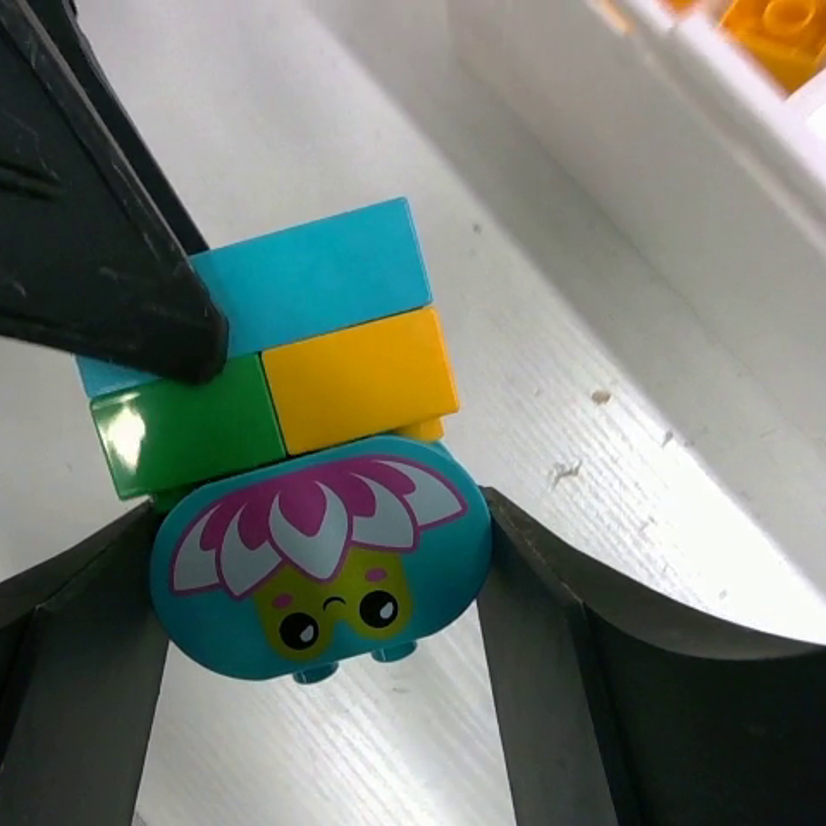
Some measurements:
Query: If someone pokes the right side of the yellow lego at pixel (376,377) from the camera's perspective, does it slide closer or farther with respect to the green lego at pixel (169,434)?
Result: closer
Query: If you cut the photo vertically between the green lego at pixel (169,434) and the yellow lego at pixel (376,377), would the yellow lego at pixel (376,377) be on the right-hand piece?
Result: yes
